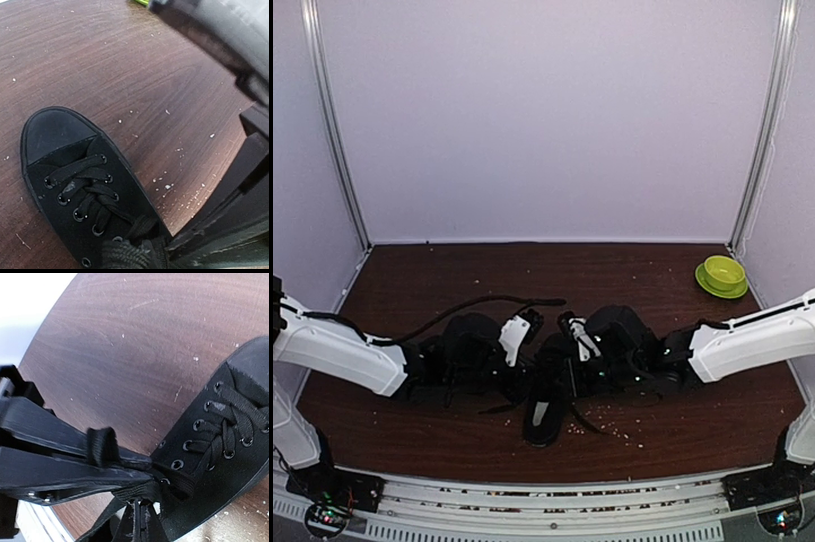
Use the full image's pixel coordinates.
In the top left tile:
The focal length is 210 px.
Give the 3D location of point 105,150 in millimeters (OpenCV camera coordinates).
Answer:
(-24, 13, 171)

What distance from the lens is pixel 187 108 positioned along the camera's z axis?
28.2 cm

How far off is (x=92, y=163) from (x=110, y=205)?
0.036 meters

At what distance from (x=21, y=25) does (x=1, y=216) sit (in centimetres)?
32.6

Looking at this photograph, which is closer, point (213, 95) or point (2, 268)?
point (2, 268)

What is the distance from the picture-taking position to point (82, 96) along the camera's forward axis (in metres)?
0.245

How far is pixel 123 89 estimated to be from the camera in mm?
269

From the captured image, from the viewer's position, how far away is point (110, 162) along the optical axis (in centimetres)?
16.7

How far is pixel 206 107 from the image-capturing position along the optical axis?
0.969ft

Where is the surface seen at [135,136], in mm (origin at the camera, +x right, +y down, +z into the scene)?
(1, 2, 232)

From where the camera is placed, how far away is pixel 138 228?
12.1 cm

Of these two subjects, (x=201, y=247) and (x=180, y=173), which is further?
(x=180, y=173)

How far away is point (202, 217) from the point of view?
0.285 ft

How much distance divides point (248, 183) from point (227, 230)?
0.90 inches

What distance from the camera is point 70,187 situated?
136 mm

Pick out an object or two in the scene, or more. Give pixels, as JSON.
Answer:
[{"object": "bunched lace", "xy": [123, 261]}]

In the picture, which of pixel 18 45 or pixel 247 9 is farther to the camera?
pixel 18 45

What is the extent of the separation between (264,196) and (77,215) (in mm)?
114
